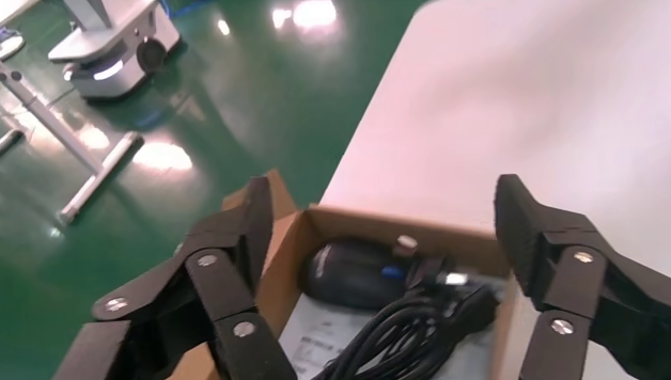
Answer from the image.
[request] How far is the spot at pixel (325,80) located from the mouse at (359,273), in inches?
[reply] 68.7 inches.
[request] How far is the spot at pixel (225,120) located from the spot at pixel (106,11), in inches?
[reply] 34.2 inches.
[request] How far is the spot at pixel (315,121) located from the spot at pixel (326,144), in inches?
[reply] 6.1 inches.
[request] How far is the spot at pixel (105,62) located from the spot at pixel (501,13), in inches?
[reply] 86.4 inches.
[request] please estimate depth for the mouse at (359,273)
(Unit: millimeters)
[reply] 378 millimeters.
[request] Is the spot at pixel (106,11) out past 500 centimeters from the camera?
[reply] No.
